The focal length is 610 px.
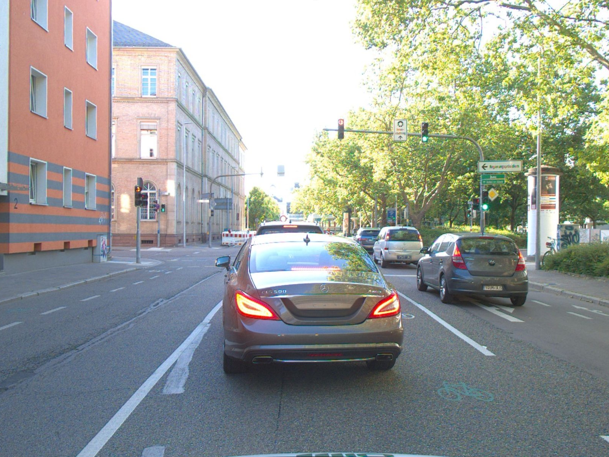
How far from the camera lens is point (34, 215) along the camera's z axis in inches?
767

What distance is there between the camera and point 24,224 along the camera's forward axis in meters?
18.8

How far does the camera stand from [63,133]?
21910mm

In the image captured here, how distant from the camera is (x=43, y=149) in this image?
2020 cm

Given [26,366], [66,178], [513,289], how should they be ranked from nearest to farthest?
[26,366] → [513,289] → [66,178]

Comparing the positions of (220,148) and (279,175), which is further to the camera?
(220,148)

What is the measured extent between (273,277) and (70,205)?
1901 cm

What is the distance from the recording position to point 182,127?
46.9m

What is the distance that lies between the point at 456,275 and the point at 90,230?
55.9 ft

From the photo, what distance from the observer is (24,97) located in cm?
1883

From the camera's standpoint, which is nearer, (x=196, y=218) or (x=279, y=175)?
(x=279, y=175)

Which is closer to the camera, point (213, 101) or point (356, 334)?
point (356, 334)

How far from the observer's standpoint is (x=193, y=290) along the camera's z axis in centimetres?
1532

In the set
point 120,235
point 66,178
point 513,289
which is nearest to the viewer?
point 513,289

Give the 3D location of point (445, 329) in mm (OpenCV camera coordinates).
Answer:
(2159, 1472, 9421)

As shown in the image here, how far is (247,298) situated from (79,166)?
19631 millimetres

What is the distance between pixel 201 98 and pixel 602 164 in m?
43.0

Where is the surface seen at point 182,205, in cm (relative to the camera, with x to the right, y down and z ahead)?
(-930, -164, 4699)

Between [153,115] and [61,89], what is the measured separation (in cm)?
2289

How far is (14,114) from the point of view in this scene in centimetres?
1810

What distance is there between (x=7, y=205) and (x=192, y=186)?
111 ft

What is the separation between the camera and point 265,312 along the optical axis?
5685 mm

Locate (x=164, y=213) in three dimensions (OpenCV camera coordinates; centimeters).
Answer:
(-1007, -101, 4423)
